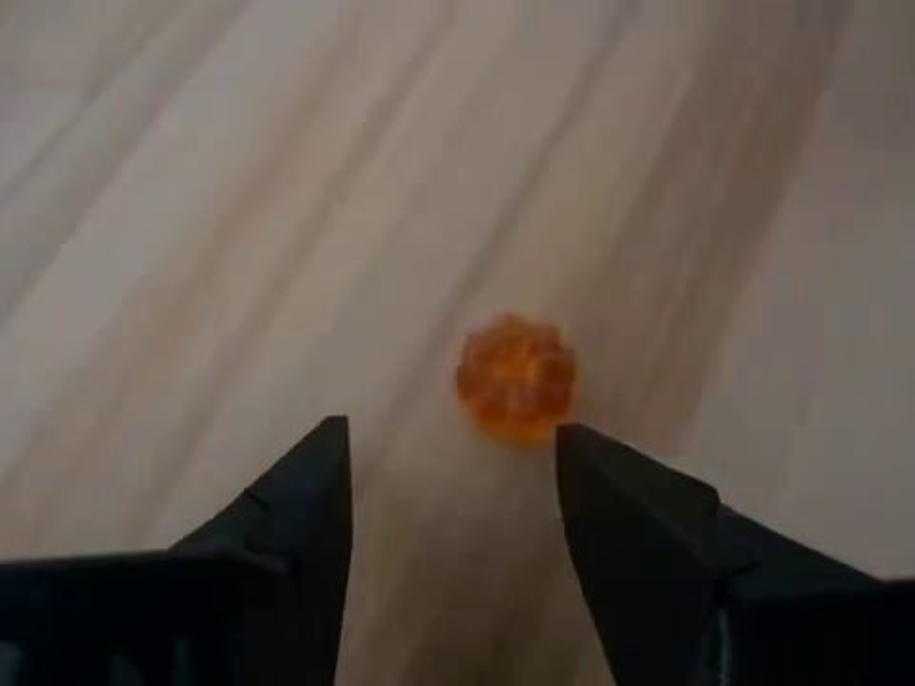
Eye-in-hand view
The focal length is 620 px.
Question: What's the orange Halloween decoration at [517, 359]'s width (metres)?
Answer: roughly 0.023 m

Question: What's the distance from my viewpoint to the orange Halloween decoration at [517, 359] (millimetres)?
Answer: roughly 122 mm

